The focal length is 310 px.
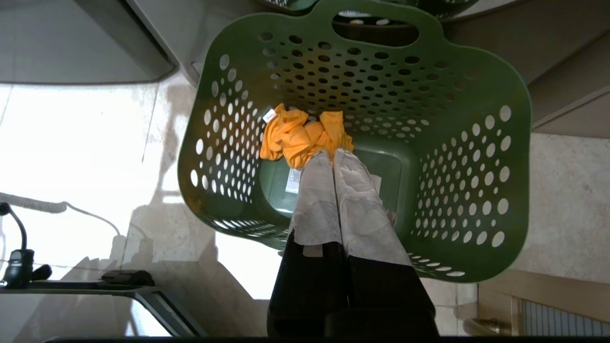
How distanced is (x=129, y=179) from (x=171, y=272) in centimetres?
21.6

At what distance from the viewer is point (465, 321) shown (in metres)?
0.58

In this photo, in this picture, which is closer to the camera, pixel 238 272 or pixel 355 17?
pixel 355 17

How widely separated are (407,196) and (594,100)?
344mm

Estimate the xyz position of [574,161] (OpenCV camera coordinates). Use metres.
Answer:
(0.567, -0.023, 0.654)

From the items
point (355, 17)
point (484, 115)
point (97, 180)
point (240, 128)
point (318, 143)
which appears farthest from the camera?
point (97, 180)

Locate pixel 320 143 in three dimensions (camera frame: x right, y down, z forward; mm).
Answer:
(25, -52, 574)

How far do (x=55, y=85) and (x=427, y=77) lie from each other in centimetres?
77.6

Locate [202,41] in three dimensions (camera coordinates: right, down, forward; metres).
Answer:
(-0.160, -0.200, 0.479)

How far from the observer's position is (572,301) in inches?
15.44

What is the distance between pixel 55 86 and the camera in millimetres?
701

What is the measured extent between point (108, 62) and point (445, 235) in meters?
0.68

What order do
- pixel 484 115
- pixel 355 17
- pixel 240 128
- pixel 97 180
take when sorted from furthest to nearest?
pixel 97 180 > pixel 240 128 > pixel 484 115 > pixel 355 17

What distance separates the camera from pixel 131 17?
521 mm

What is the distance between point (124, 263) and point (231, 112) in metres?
0.40

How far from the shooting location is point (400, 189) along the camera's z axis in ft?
2.07

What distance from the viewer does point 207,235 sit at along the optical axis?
629 mm

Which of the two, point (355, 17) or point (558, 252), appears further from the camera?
point (558, 252)

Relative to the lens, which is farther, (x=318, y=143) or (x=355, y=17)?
(x=318, y=143)

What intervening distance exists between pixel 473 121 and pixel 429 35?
0.521 feet

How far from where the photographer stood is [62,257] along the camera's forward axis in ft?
2.03

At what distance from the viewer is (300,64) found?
474mm

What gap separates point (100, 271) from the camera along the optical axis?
2.009 feet
